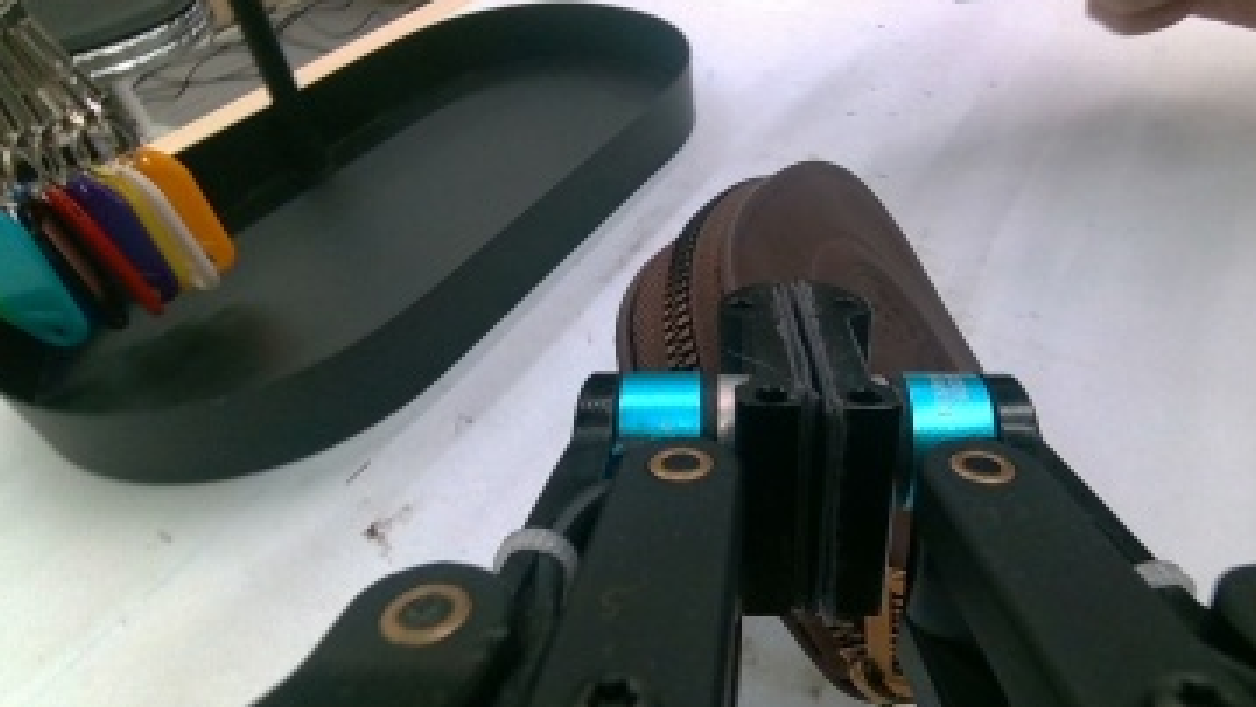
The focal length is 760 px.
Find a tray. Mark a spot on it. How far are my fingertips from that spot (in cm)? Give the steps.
Where the fingertips would meet: pixel (785, 389), depth ≈ 11.4 cm
Tray: pixel (407, 197), depth ≈ 32.0 cm
Forward = object depth − fingertip depth = 32.0 − 11.4 = 20.6 cm
Right of the fingertips ≈ -14.2 cm
Down from the fingertips ≈ -6.7 cm
Distance = √(forward² + right² + down²) = √(20.6² + (-14.2)² + (-6.7)²) = 25.9 cm
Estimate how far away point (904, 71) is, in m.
0.382
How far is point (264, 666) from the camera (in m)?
0.175
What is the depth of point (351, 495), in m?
0.210
